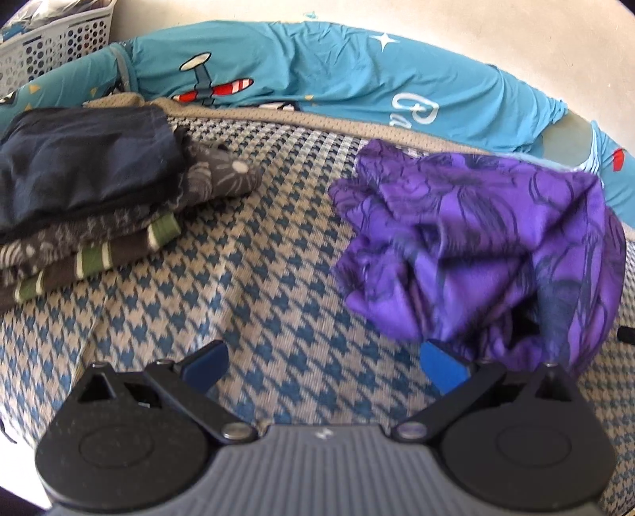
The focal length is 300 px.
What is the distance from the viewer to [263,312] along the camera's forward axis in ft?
0.714

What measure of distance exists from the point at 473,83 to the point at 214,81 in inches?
17.62

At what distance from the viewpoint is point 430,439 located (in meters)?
0.057

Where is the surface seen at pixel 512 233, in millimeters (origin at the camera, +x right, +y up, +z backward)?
(109, 23, -146)

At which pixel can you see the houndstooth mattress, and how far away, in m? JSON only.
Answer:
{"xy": [254, 278], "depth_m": 0.235}

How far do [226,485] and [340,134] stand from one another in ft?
1.500

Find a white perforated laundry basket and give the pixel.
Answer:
(52, 44)

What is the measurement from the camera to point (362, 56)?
37.4 centimetres

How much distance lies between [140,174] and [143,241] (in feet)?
0.198

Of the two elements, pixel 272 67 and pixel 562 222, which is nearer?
pixel 562 222

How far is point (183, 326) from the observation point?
0.199 meters

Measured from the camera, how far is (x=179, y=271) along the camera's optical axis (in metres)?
0.232

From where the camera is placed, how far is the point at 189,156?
0.248 metres

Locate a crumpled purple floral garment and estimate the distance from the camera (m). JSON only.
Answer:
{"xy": [488, 246], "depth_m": 0.143}

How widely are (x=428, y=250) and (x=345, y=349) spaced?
0.313ft

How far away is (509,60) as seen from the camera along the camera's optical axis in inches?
14.59

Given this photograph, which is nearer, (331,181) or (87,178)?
(87,178)

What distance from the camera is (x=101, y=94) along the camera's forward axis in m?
0.355

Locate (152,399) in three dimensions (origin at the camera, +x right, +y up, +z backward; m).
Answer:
(-0.057, -0.041, -0.079)
